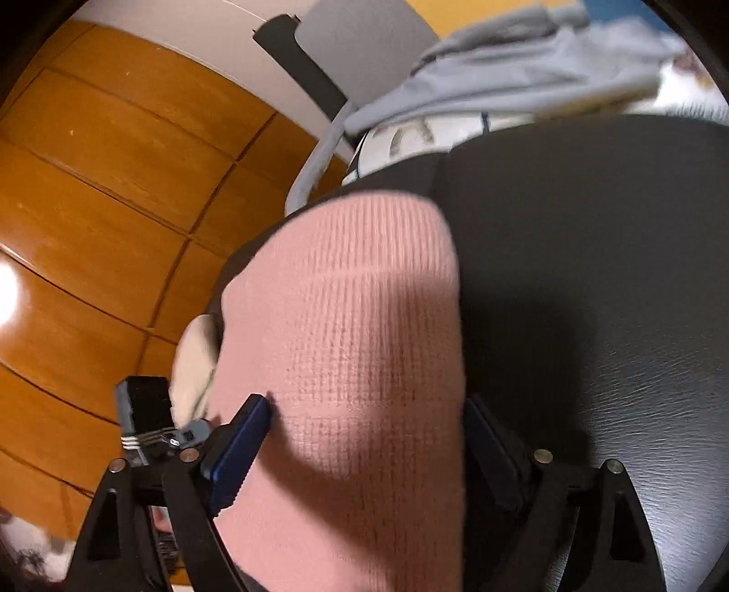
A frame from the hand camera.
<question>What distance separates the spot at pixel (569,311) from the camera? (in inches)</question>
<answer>about 4 in</answer>
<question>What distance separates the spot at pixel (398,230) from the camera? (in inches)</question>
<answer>about 5 in</answer>
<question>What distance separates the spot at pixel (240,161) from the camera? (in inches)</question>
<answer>about 38 in</answer>
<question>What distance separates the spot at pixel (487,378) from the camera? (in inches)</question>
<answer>about 5 in</answer>
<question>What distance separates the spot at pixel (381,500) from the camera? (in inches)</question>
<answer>about 3 in</answer>
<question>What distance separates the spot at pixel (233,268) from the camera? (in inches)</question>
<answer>about 27 in</answer>
